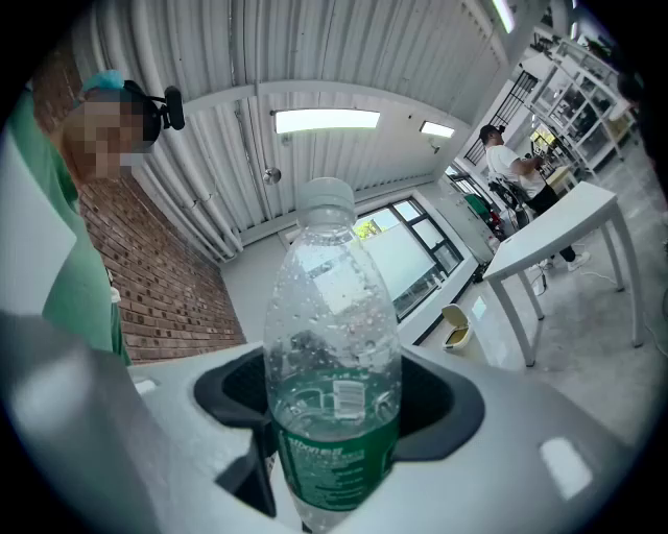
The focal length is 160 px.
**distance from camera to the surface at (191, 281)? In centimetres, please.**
113 centimetres

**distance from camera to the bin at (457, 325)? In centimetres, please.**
109 centimetres

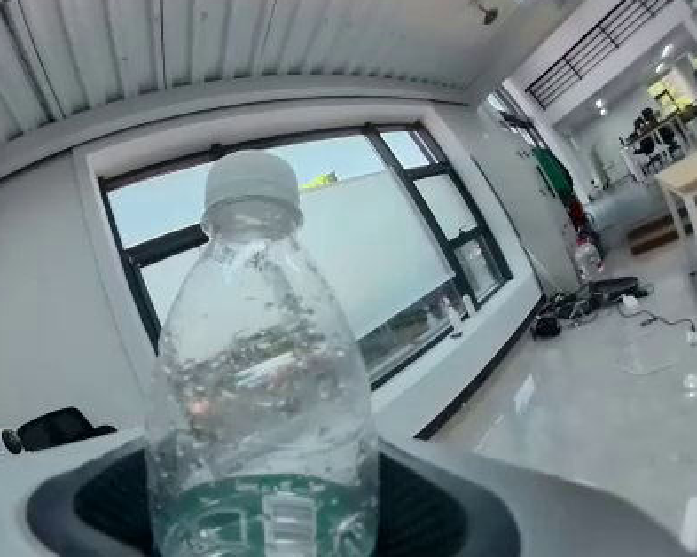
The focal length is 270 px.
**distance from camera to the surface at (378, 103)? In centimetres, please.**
254 centimetres

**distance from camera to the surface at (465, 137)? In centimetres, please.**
317 centimetres

